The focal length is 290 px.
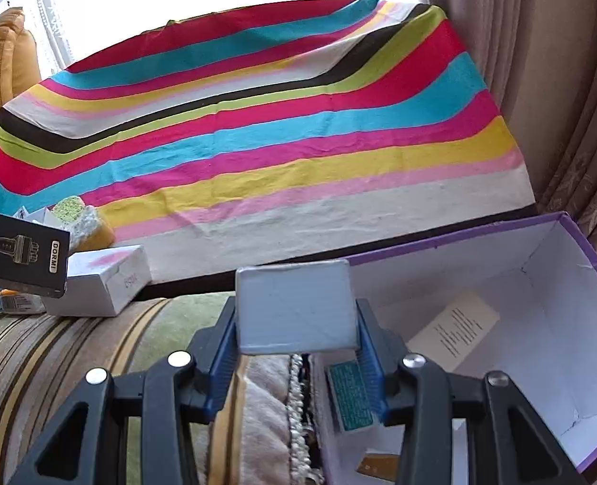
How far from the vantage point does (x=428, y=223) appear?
0.25 metres

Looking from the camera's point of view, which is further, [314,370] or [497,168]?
[497,168]

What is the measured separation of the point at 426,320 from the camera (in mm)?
295

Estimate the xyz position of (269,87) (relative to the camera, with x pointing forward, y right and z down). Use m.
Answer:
(0.466, -0.051, -0.273)

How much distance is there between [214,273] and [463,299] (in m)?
0.23

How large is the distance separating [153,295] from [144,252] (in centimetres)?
3.8

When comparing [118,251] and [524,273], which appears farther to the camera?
[524,273]

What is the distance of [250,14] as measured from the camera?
0.51m

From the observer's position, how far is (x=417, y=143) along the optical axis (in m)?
0.32

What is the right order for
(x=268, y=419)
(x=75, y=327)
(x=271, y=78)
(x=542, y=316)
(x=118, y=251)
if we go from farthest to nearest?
(x=271, y=78), (x=542, y=316), (x=118, y=251), (x=75, y=327), (x=268, y=419)

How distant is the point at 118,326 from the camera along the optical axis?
0.16 m

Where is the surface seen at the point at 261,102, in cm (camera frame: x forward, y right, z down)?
(42.7, -5.9, -22.4)

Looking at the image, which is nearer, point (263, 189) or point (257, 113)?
point (263, 189)

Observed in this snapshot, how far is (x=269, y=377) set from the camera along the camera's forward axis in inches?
6.13

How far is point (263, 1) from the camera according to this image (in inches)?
20.12

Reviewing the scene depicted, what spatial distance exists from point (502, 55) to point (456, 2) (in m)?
0.20

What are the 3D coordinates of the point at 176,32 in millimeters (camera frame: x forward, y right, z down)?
(502, -282, -479)

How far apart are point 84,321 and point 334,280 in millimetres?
193

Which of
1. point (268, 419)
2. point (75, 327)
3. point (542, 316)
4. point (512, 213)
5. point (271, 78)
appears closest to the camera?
point (268, 419)

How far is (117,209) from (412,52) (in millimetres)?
475

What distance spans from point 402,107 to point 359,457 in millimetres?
438

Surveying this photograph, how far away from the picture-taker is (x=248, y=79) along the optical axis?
0.51 m

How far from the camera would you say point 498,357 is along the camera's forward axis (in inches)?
9.99
